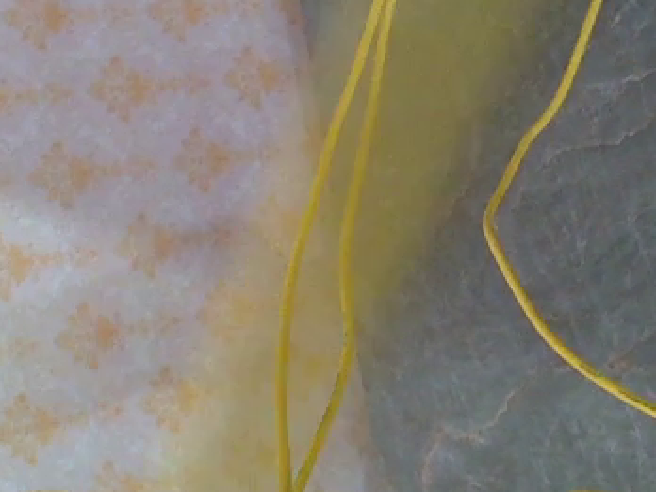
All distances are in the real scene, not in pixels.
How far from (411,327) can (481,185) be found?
0.489ft

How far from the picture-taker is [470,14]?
1.309 feet

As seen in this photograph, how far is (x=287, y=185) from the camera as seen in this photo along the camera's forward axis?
2.340 feet

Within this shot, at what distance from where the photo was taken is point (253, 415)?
27.24 inches

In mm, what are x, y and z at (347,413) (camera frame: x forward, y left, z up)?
(723, -19, -165)

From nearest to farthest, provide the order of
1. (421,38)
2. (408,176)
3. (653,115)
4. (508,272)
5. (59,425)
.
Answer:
(653,115)
(508,272)
(421,38)
(408,176)
(59,425)

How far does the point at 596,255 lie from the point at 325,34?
0.341 meters

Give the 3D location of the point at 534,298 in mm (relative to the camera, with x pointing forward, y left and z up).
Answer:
(386, -108, -28)

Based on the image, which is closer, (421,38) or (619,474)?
(619,474)

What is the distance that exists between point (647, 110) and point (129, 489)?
0.542 meters

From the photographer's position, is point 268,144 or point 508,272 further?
point 268,144

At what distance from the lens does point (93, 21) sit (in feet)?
2.165

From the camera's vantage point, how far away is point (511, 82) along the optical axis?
37.4cm

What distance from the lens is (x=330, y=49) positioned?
1.938 feet

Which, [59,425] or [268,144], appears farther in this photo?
[268,144]

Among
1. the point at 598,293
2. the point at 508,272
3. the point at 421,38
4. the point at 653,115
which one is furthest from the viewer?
the point at 421,38

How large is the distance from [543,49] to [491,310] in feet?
0.498

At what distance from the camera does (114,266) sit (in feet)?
2.150

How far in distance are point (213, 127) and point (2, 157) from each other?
0.187m

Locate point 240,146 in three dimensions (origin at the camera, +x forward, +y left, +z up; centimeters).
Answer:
(70.0, 8.3, 9.5)

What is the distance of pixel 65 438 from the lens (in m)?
0.635

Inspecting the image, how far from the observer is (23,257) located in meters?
0.631

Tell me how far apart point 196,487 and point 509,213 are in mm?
425
